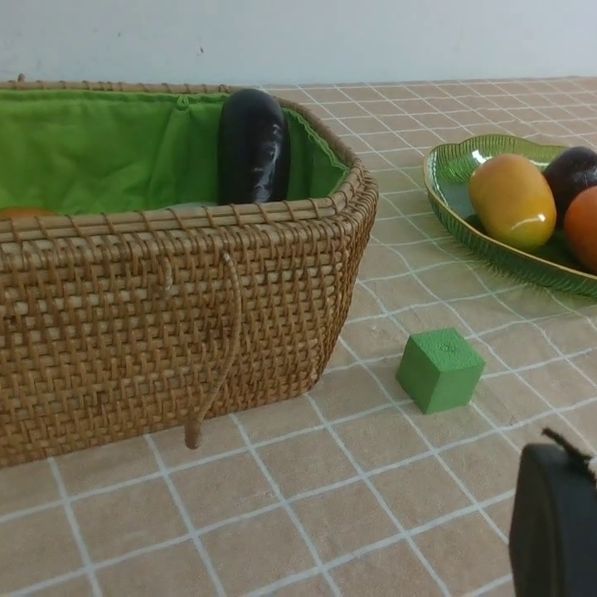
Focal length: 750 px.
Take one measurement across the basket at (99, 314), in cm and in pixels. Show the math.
Real span ≈ 20.1 cm
Opposite edges: (88, 83), (98, 444)
Apparent span = √((98 − 88)² + (444 − 83)²) = 361 px
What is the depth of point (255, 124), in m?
0.43
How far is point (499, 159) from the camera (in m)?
0.64
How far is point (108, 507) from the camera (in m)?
0.36
